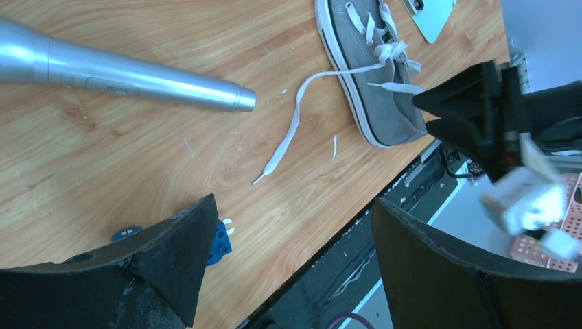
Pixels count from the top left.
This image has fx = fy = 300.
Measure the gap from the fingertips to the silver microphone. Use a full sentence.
From the fingertips, the distance to the silver microphone comes to 8.3 in.

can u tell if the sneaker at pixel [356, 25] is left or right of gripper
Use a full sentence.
Relative to the end effector, the sneaker at pixel [356, 25] falls on the right.

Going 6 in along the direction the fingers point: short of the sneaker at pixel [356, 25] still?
Yes

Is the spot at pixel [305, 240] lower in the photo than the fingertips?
Yes.

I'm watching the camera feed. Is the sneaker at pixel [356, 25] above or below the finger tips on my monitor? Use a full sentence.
The sneaker at pixel [356, 25] appears above the finger tips in the photo.

